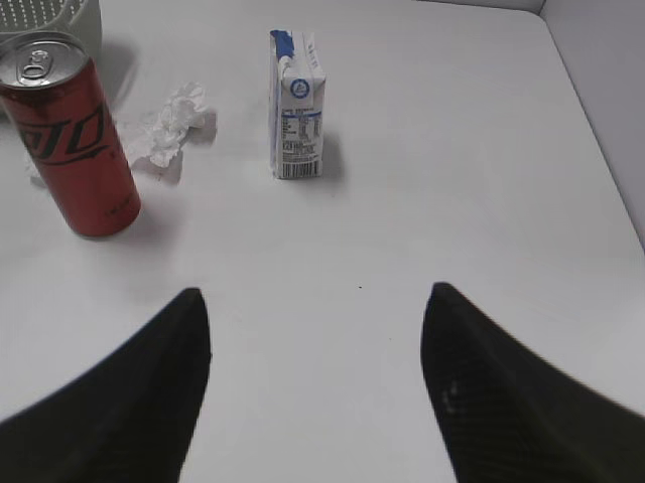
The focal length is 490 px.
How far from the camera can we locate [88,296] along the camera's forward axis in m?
0.345

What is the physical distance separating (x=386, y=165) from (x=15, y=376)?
0.320 m

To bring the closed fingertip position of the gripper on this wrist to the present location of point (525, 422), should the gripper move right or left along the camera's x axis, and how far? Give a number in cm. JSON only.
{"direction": "right", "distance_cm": 2.8}

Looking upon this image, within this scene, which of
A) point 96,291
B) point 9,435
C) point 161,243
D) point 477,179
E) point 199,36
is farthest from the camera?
point 199,36

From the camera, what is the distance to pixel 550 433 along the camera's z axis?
64mm

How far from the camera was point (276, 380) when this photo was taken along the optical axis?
319mm

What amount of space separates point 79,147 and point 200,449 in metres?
0.195

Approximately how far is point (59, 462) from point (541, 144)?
0.499 m

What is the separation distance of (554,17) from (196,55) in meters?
0.428

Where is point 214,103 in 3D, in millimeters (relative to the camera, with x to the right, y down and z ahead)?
(-108, -117, 483)

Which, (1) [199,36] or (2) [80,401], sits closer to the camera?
(2) [80,401]

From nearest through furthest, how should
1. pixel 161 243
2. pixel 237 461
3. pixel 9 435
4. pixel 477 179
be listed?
pixel 9 435
pixel 237 461
pixel 161 243
pixel 477 179

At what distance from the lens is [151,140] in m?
0.423

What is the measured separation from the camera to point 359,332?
345 mm

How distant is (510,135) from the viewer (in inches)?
19.18

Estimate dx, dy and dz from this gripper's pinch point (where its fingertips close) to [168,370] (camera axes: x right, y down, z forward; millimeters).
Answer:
(-28, 2, -29)

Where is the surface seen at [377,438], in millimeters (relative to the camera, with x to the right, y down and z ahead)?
(32, 131, 302)

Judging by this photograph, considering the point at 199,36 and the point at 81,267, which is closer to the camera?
the point at 81,267

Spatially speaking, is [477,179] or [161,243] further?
[477,179]

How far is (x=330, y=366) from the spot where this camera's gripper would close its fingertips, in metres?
0.218

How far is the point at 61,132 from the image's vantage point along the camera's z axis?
29.3cm

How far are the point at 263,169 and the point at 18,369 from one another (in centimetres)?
23.0

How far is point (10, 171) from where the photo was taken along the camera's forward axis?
0.410 metres

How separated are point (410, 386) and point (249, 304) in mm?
123

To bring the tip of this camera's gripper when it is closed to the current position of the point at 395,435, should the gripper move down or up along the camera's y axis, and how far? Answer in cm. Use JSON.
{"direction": "down", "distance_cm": 10.4}

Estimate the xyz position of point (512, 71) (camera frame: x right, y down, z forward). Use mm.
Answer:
(209, -168, 554)

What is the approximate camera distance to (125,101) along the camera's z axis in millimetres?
474
